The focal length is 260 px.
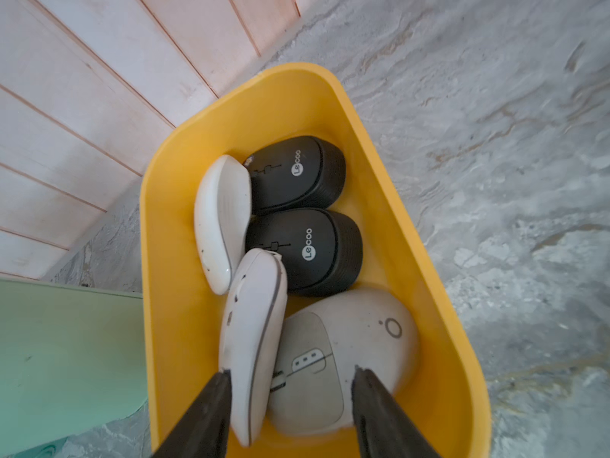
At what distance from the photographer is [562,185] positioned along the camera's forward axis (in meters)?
0.163

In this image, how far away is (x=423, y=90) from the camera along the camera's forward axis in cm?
21.0

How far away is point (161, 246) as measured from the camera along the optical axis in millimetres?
186

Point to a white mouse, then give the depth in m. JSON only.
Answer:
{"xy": [254, 336], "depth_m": 0.124}

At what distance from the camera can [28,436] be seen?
0.134 meters

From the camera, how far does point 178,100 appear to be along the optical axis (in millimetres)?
296

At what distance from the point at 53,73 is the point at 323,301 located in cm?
29.0

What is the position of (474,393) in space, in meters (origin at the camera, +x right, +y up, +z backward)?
(0.061, -0.056, -0.095)

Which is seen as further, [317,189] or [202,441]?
[317,189]

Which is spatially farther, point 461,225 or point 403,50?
point 403,50

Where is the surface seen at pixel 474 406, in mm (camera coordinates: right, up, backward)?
(61, -60, -94)

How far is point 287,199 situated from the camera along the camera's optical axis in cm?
18.4

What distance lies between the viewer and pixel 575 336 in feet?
0.465

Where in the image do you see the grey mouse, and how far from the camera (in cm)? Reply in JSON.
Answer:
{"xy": [361, 341], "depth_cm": 13.4}

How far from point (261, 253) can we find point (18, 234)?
333mm

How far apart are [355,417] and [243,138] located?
19.1 centimetres

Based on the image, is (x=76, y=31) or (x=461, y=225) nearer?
(x=461, y=225)

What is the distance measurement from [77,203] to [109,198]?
0.032 metres

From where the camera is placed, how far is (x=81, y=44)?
21.5cm
